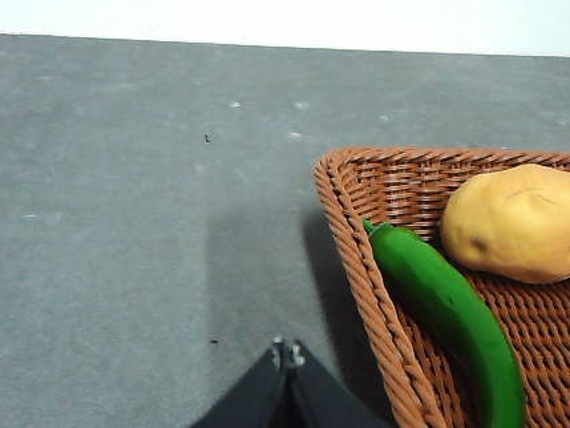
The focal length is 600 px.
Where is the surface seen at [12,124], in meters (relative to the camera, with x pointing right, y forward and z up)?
(-0.221, 0.497, 0.073)

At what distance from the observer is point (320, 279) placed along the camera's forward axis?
0.35 m

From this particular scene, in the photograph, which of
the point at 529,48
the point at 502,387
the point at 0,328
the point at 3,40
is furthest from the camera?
the point at 529,48

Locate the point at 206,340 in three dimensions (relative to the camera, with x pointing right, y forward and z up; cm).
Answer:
(-3.9, 30.1, -6.4)

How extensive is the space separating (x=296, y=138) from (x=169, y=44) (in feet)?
0.93

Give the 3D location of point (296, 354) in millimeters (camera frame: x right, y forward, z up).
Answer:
(2, 122, -29)

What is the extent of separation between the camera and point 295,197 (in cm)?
43.7

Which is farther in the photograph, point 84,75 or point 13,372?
point 84,75

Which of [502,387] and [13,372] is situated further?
[13,372]

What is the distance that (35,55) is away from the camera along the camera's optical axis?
25.63 inches

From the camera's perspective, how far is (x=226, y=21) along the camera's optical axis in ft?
2.41

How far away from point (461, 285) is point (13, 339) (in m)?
0.22

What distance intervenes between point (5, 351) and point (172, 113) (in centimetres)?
30.9

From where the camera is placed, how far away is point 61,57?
650mm

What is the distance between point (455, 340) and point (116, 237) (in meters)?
0.21

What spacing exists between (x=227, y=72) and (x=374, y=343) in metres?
0.49

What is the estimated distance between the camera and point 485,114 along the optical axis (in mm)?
616

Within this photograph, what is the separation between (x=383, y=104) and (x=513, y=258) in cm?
32.9

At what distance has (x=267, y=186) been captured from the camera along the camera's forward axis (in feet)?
1.46

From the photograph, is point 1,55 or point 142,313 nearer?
point 142,313

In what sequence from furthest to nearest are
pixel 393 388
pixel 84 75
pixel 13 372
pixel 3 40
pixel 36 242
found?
pixel 3 40 → pixel 84 75 → pixel 36 242 → pixel 13 372 → pixel 393 388

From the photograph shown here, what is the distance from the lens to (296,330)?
0.31 meters

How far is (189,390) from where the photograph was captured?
273 millimetres
